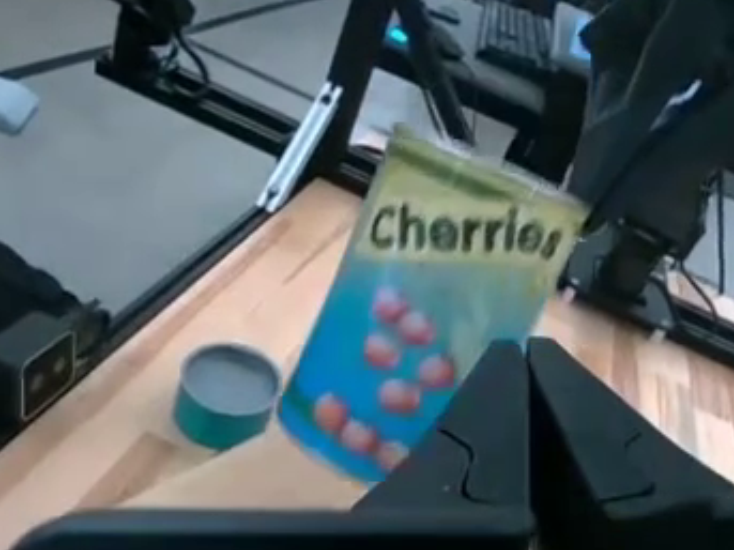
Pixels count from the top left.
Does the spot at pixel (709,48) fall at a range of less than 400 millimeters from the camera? Yes.
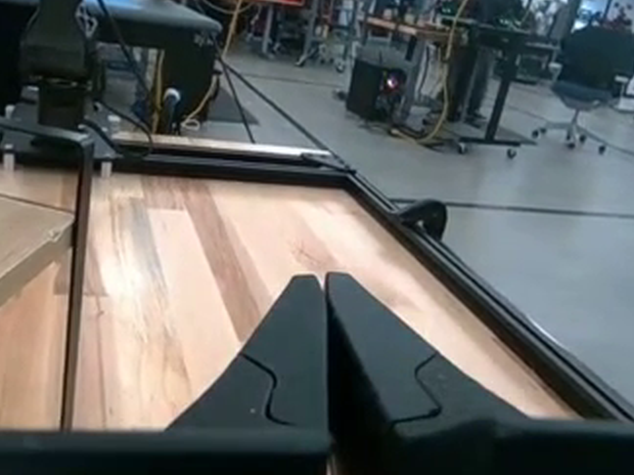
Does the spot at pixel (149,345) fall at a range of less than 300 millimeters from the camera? No.
